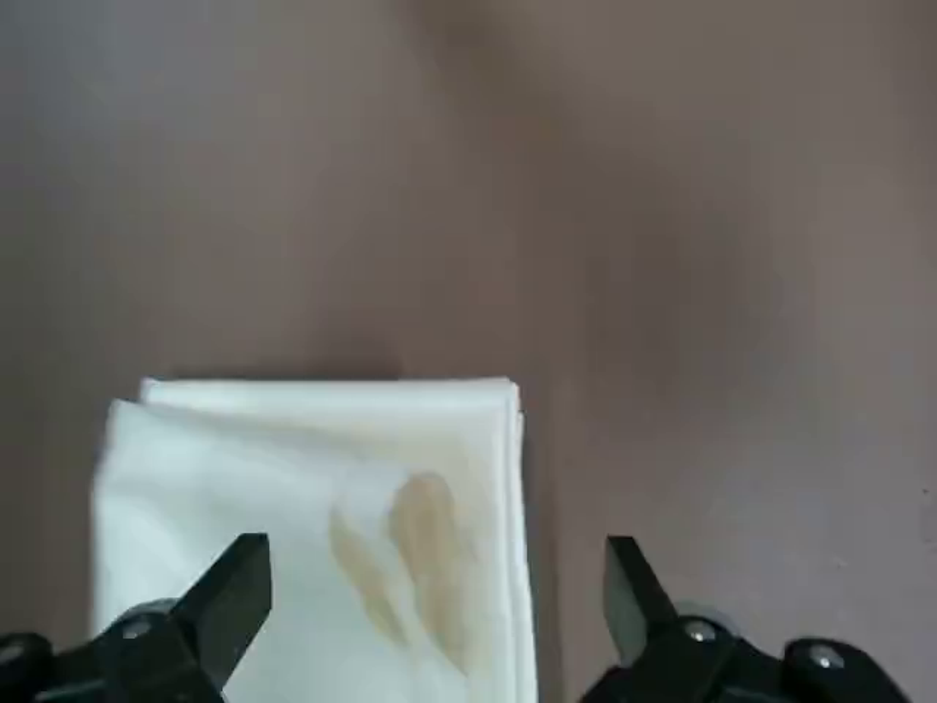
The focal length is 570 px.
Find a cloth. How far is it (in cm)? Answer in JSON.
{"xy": [382, 486], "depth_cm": 28.0}
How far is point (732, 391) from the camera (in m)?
0.33
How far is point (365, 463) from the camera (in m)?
0.28
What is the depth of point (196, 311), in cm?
28.4
